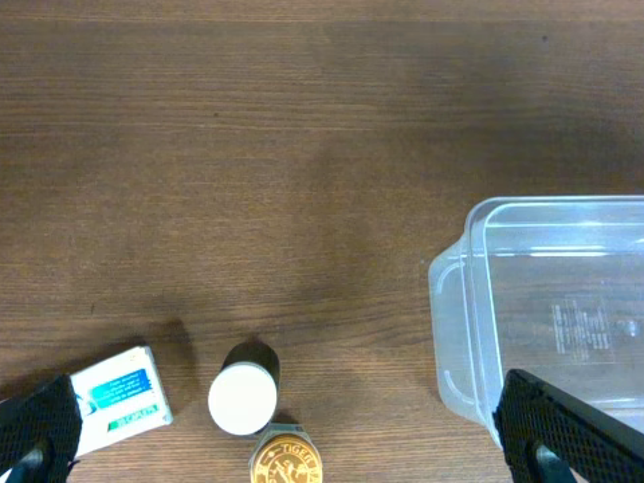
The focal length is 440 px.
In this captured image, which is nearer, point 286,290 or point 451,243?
point 286,290

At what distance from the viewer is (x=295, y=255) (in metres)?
0.321

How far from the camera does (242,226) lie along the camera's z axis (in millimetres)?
322

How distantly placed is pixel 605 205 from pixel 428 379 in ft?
0.504

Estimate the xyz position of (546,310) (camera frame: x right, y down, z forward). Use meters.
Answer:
(0.164, 0.051, 0.330)

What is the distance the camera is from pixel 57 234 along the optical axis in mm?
305

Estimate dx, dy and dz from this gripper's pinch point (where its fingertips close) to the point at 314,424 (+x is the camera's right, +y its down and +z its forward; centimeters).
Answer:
(0.2, 8.9, 19.7)

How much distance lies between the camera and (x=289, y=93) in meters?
0.356

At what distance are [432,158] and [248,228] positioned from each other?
0.513 ft

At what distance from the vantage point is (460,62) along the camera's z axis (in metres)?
0.382

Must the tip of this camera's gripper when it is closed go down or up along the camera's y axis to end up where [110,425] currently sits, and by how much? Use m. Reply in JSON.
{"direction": "down", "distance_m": 0.076}

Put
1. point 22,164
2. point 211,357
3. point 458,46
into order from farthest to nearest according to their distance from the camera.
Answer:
point 458,46 → point 22,164 → point 211,357

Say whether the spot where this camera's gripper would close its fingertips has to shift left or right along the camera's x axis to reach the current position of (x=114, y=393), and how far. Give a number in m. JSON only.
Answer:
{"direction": "left", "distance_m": 0.117}

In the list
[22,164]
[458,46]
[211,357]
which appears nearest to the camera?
[211,357]

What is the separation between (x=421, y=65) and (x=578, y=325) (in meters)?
0.240

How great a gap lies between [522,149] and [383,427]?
244mm

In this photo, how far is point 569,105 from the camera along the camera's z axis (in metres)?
0.382

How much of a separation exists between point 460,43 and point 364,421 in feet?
1.056

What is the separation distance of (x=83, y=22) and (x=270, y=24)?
158 mm

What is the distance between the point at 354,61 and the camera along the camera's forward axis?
371 mm

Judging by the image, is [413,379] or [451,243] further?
[451,243]

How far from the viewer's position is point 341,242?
0.328 m

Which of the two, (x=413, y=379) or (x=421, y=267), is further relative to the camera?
(x=421, y=267)

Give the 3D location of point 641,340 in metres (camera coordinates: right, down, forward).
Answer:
(0.234, 0.072, 0.333)

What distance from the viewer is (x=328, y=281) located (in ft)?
1.045

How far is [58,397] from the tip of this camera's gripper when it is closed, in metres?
0.047

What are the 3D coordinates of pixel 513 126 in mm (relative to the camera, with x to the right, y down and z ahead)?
(157, -95, 370)
